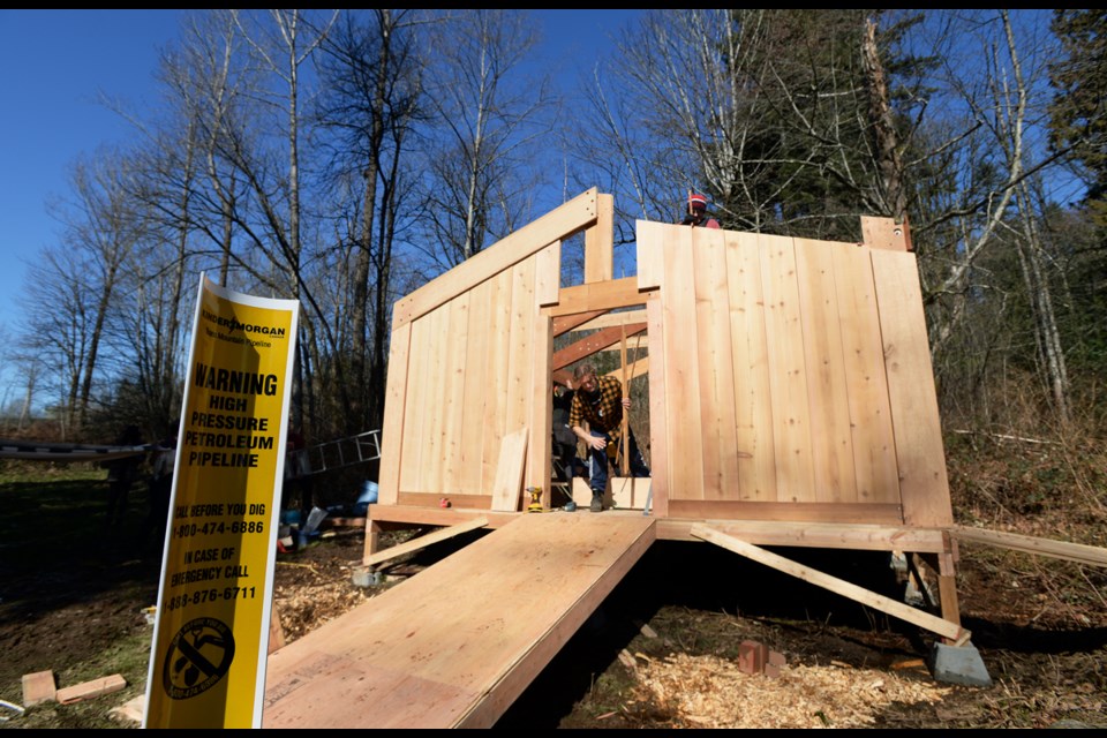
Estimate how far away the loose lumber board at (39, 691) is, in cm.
384.2
